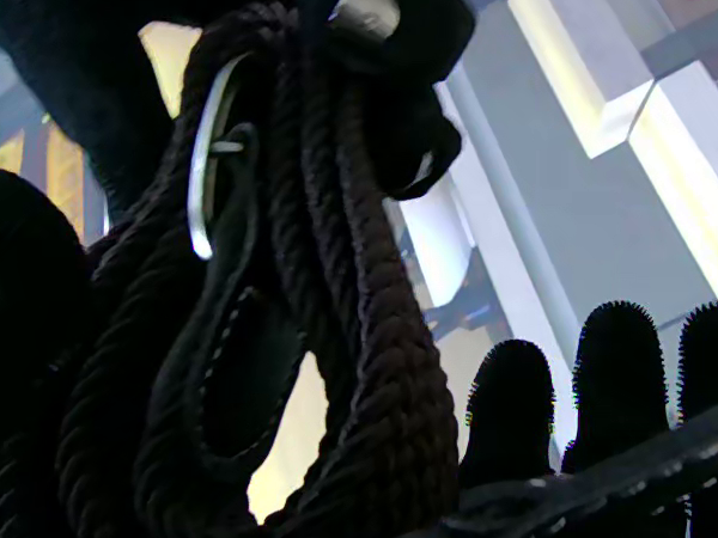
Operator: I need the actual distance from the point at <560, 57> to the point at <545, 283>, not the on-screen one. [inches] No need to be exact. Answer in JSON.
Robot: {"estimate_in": 7}
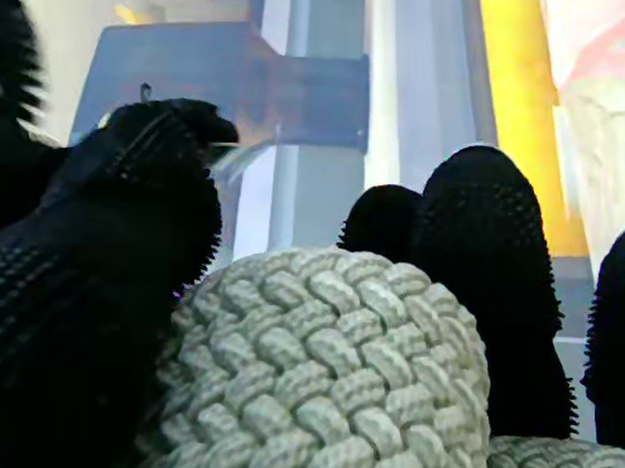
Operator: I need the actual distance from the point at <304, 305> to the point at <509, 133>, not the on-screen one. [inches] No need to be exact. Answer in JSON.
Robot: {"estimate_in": 22}
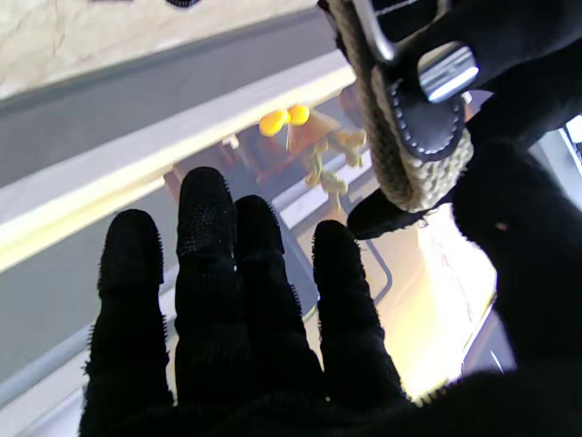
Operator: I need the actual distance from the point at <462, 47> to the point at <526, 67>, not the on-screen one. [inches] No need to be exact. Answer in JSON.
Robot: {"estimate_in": 2}
